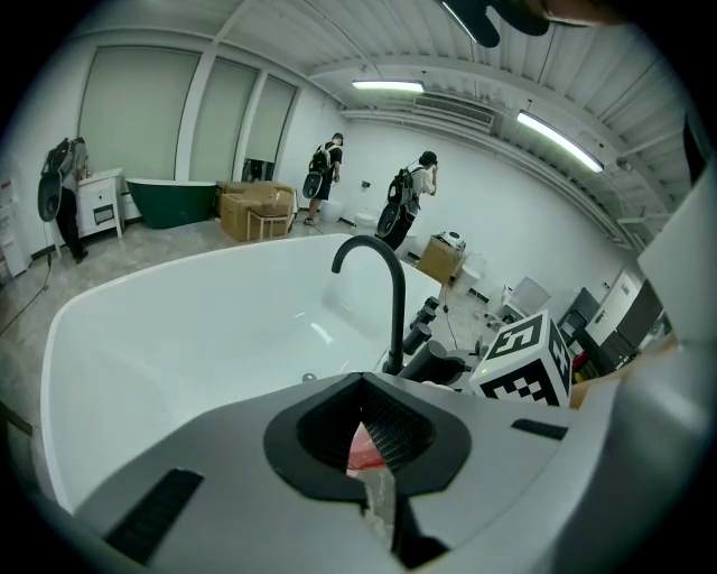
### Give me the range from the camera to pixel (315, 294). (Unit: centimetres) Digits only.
108.5

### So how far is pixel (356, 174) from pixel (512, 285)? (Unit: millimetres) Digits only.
4076

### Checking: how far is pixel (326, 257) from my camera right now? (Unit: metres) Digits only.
1.060

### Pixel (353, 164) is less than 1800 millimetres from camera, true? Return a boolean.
false

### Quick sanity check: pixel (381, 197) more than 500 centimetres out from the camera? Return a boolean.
false

